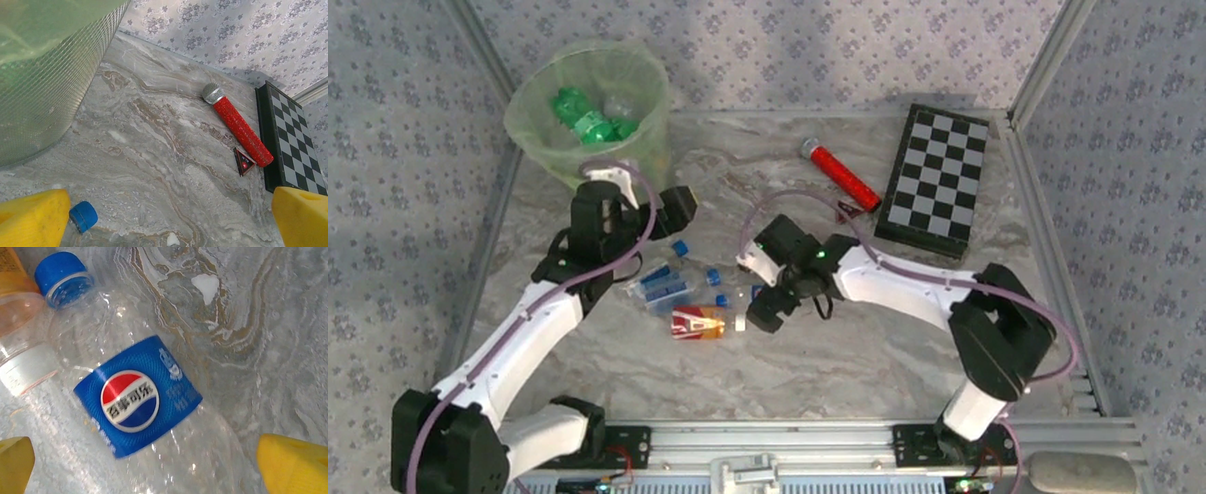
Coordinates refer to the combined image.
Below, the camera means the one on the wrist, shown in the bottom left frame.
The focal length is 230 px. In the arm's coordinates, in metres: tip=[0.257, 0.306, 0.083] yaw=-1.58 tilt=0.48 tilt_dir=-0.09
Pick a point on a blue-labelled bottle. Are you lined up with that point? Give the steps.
Blue-labelled bottle: pixel (137, 395)
Going straight down, the gripper lands at: (145, 441)
Gap right in the image ≈ -0.003 m
Gap up in the image ≈ 0.020 m
Image right, in the arm's axes = (cos(yaw), sin(yaw)) = (cos(-1.58), sin(-1.58)) = (-0.009, -1.000)
Image up, in the arm's axes = (-sin(yaw), cos(yaw)) = (1.000, -0.009)
Move = gap right × image right + gap up × image up = -0.003 × (-0.009, -1.000) + 0.020 × (1.000, -0.009) = (0.020, 0.003) m
New position = tip + move = (0.257, 0.306) + (0.020, 0.003) = (0.277, 0.309) m
Length of the move = √(0.020² + 0.003²) = 0.02022 m
Lined up (within 0.02 m)? 0.02022 ≥ 0.02, so no
